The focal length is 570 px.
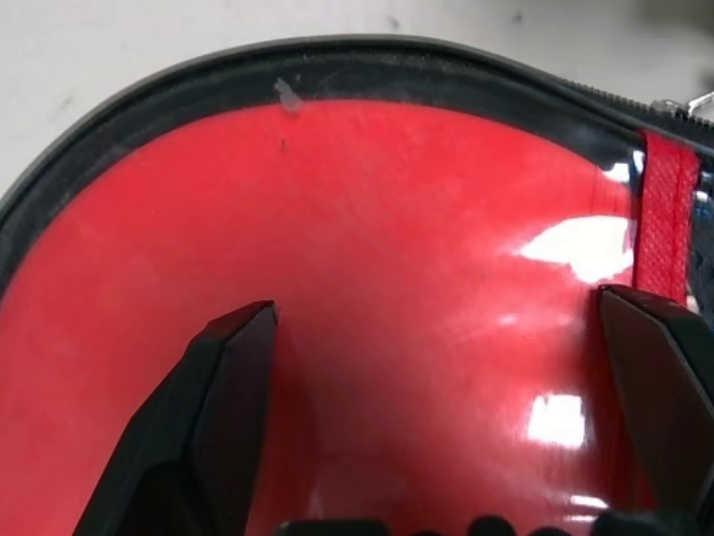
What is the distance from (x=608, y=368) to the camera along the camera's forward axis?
118 millimetres

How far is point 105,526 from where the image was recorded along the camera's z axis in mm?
67

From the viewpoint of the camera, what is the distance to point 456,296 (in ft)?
0.413

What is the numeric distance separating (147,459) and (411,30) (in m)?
0.142

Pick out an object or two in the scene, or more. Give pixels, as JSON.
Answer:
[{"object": "glossy clear panel", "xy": [411, 249]}]

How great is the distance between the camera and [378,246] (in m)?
0.132

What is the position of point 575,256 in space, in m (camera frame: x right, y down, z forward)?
(0.049, -0.003, 0.125)

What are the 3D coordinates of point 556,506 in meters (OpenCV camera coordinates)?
(0.041, 0.049, 0.111)

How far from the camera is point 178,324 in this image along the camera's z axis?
0.131 metres

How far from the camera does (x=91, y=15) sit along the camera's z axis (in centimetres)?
18.6

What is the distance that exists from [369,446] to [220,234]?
0.197 ft

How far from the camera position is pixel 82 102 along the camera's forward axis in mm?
175

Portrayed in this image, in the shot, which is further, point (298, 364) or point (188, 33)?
point (188, 33)

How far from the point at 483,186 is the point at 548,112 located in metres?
0.026

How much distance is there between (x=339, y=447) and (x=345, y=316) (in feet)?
0.093

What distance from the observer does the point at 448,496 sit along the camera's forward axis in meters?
0.113
